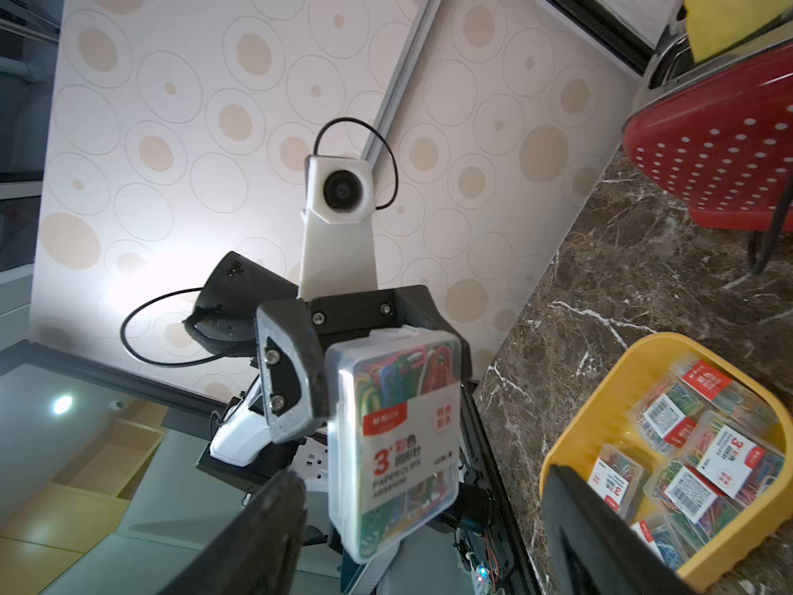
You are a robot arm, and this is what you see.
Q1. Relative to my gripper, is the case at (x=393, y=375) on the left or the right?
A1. left

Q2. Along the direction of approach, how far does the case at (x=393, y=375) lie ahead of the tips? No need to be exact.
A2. 3 centimeters

